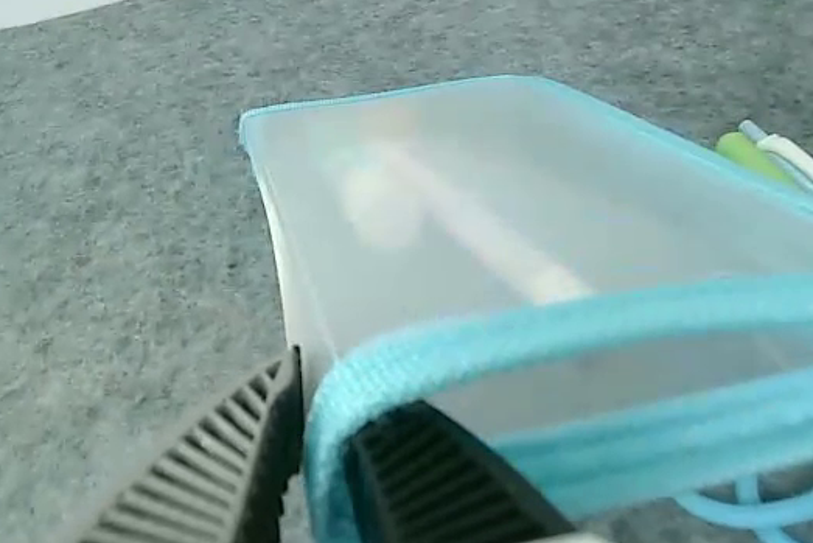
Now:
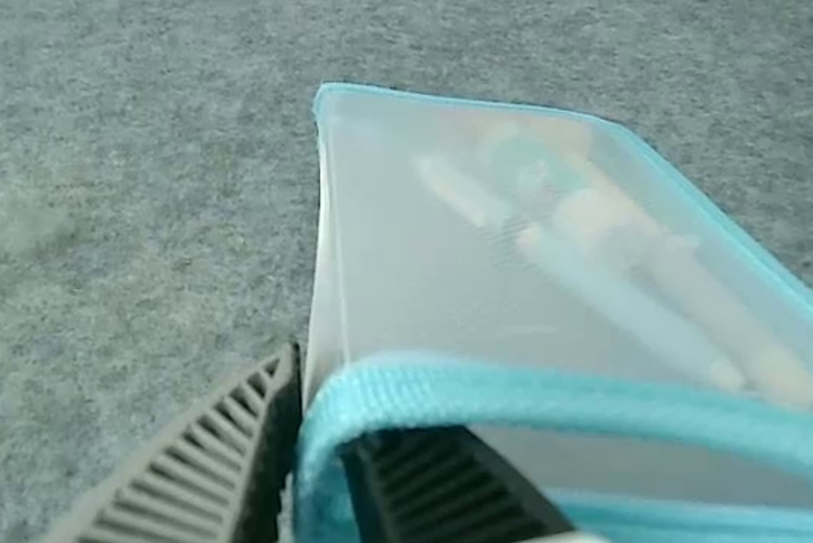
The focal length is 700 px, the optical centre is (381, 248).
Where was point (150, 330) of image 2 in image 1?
[17, 421]
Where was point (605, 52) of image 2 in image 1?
[436, 38]
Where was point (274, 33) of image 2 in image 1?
[111, 92]
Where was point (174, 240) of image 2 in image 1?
[33, 323]
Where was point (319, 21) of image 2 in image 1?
[154, 70]
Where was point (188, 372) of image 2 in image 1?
[63, 454]
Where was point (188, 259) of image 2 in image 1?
[49, 338]
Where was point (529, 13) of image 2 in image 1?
[359, 17]
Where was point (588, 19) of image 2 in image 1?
[416, 11]
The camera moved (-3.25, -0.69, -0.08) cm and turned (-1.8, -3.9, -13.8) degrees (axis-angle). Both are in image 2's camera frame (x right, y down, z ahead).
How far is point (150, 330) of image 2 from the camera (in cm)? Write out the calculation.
Same point in image 1: (17, 421)
Lens distortion: small
Corrected for the turn = (17, 421) rotated by (1.8, 3.9, 13.8) degrees = (50, 310)
Disparity in x = 50 - 150 = -100 px
Pixels from centre = 50 - 381 = -331 px
Depth = (focal length × move right - pixels from centre × move ahead) / disparity = (700 × (-3.25) - (-331) × (-0.08)) / (-100) = (-2275 - 26.48) / (-100) = -2301.48 / (-100) = 23.0 cm
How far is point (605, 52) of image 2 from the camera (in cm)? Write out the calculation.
Same point in image 1: (436, 38)
Lens distortion: small
Corrected for the turn = (436, 38) rotated by (1.8, 3.9, 13.8) degrees = (537, 37)
Disparity in x = 537 - 605 = -68 px
Pixels from centre = 537 - 381 = 156 px
Depth = (focal length × move right - pixels from centre × move ahead) / disparity = (700 × (-3.25) - 156 × (-0.08)) / (-68) = (-2275 - (-12.48)) / (-68) = -2262.52 / (-68) = 33.3 cm
